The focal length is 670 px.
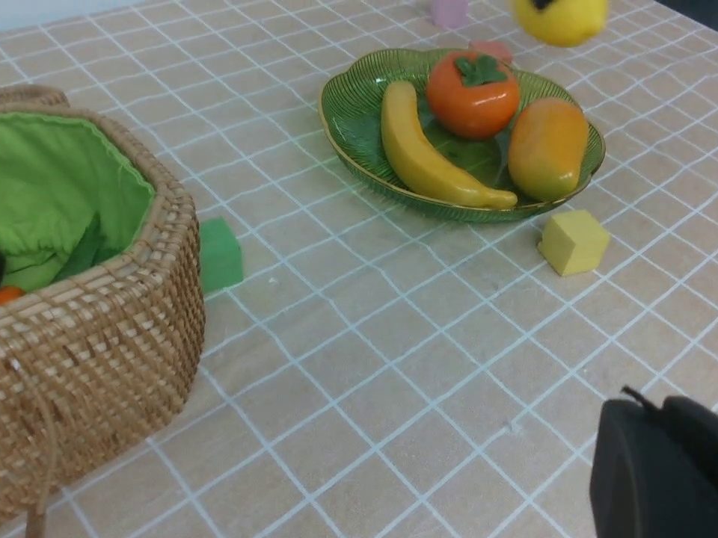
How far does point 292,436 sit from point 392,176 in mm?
262

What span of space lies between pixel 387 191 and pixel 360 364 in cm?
15.0

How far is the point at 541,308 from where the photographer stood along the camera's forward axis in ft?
1.615

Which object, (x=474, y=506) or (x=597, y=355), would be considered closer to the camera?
(x=474, y=506)

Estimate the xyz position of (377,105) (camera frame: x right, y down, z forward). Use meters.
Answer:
(0.018, -0.156, 0.647)

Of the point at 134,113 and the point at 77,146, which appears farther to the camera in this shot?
the point at 134,113

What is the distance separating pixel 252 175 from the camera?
56.8cm

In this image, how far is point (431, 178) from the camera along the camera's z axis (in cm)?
53.7

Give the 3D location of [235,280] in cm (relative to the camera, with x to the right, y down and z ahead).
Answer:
(-8.7, 0.8, 47.9)

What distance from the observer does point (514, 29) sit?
0.816 metres

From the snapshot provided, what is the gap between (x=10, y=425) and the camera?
312 mm

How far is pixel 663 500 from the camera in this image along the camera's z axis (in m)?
0.080

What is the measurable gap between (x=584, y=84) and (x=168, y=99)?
437mm

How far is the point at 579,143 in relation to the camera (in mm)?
554

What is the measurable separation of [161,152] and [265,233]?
13.2cm

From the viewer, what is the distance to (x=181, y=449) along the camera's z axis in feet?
1.272

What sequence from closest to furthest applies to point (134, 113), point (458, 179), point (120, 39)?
point (458, 179)
point (134, 113)
point (120, 39)

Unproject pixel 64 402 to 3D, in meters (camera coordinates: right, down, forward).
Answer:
(-0.138, 0.063, 0.324)

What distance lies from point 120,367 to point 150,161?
0.111m

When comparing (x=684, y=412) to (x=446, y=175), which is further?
(x=446, y=175)

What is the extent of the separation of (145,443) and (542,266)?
314 mm

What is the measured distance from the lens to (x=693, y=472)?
0.285ft

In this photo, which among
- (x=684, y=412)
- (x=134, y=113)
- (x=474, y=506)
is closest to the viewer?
(x=684, y=412)
